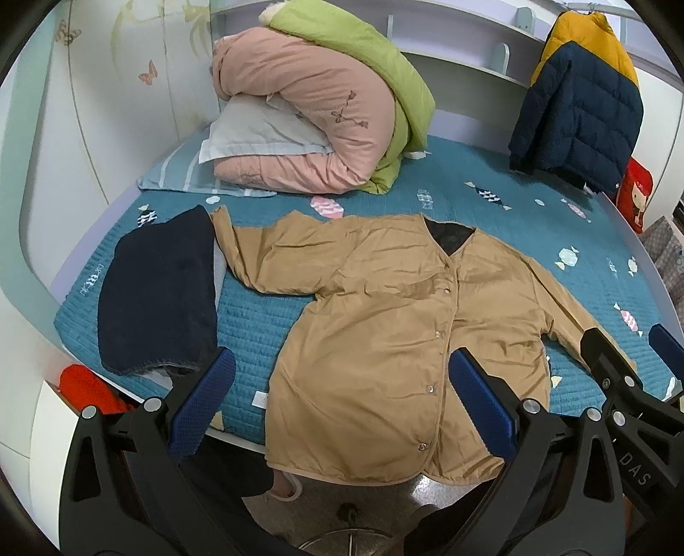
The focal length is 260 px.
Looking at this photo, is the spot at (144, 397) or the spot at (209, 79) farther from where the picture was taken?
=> the spot at (209, 79)
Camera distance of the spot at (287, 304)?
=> about 0.450 metres
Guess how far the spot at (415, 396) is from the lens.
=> about 0.321 metres
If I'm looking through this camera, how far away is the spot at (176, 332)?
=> about 0.315 metres
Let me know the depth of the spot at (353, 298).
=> about 0.422 metres
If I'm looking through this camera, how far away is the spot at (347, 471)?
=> about 0.246 metres
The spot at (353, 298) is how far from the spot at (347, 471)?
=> about 0.262 metres
